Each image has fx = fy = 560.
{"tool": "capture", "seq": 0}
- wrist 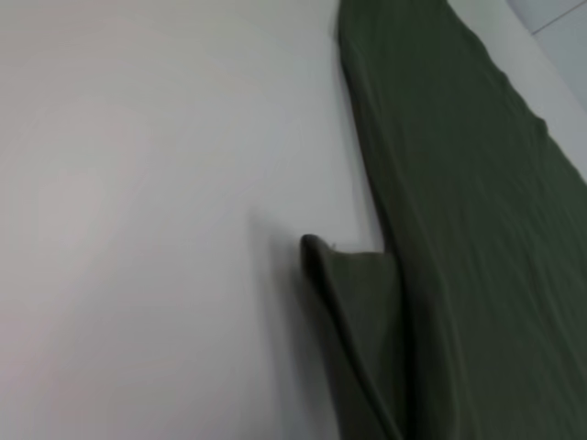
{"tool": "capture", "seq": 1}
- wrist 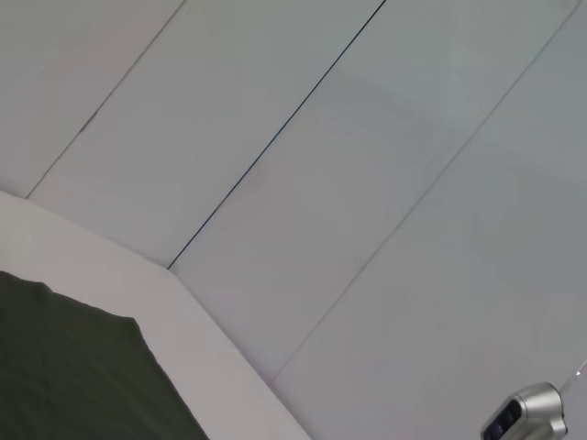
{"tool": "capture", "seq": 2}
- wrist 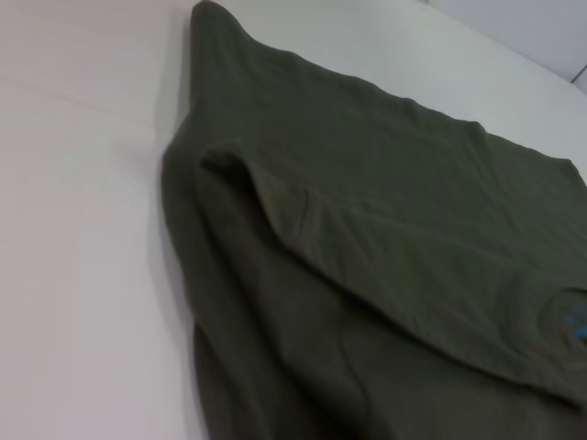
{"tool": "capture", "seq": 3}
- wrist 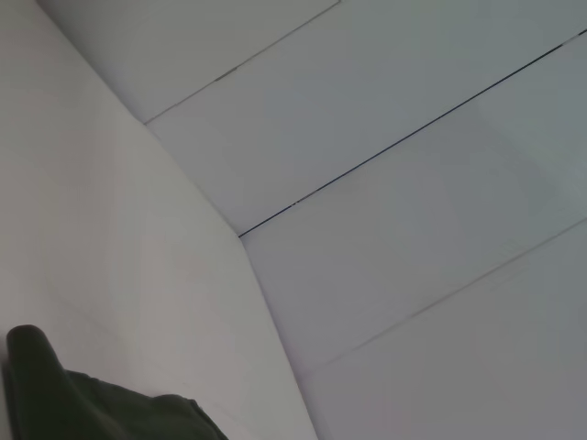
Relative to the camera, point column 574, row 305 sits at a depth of 35.7in.
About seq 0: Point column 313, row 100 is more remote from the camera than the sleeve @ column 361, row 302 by 2.1in.
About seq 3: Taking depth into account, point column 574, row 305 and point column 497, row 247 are 6.4in apart.
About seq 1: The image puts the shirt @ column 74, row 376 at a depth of 22.5in.
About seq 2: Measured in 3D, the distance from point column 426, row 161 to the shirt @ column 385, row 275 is 6.8in.
